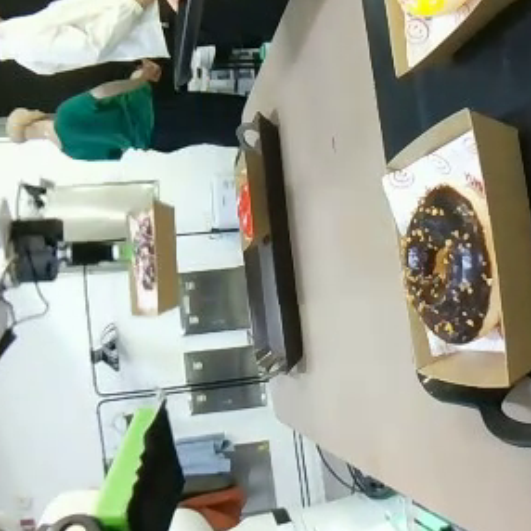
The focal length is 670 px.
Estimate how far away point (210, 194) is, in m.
4.354
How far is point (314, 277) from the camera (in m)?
0.811
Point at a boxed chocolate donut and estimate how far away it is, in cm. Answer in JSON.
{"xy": [457, 195], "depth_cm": 35.9}
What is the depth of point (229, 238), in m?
4.351
